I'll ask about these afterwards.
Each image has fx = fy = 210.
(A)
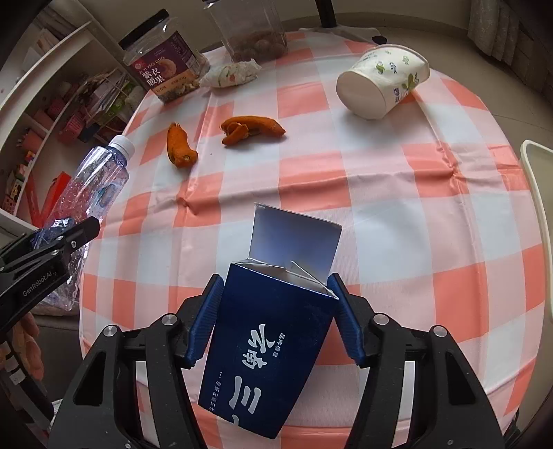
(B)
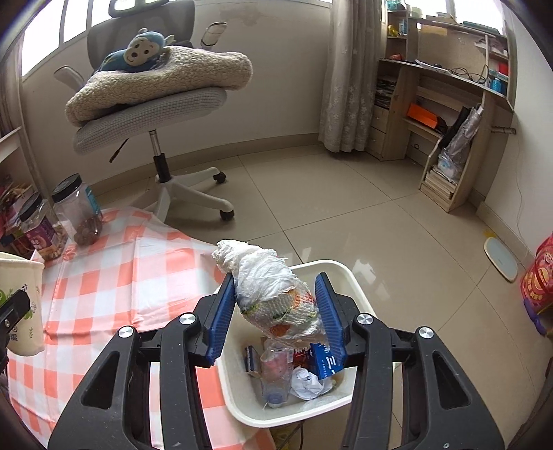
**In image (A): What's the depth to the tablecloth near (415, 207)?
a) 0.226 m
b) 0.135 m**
b

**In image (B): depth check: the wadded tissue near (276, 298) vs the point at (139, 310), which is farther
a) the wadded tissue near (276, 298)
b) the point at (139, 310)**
b

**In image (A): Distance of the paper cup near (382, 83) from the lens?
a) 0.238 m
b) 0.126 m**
b

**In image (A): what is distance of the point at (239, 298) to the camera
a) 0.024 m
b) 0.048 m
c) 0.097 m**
c

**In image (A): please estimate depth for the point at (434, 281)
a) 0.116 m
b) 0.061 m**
a

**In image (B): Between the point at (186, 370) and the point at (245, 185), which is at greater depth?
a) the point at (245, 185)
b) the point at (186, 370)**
a

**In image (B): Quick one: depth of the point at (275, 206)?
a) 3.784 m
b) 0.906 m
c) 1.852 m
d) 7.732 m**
b

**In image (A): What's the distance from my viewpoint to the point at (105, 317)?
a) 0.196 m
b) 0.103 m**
a

